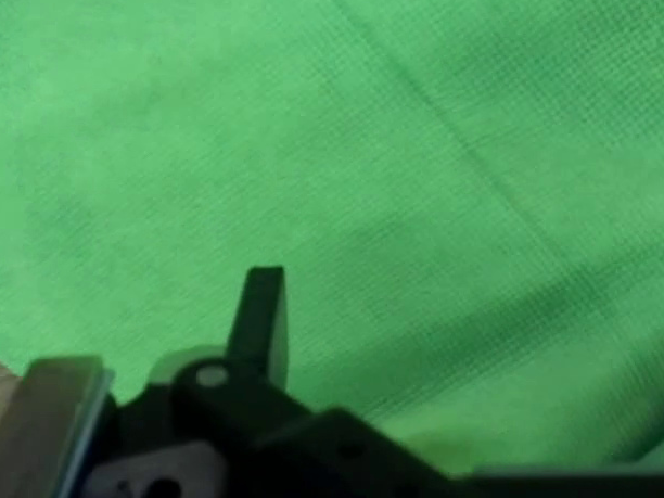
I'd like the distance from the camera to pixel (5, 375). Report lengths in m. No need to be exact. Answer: 0.25 meters
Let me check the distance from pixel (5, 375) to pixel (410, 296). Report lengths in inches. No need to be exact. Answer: 5 inches
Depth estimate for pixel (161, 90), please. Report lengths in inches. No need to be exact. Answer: 8 inches
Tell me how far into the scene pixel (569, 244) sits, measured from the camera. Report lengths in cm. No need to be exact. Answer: 21 centimeters
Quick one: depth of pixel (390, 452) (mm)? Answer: 91 millimeters
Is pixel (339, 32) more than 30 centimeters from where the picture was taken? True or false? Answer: false
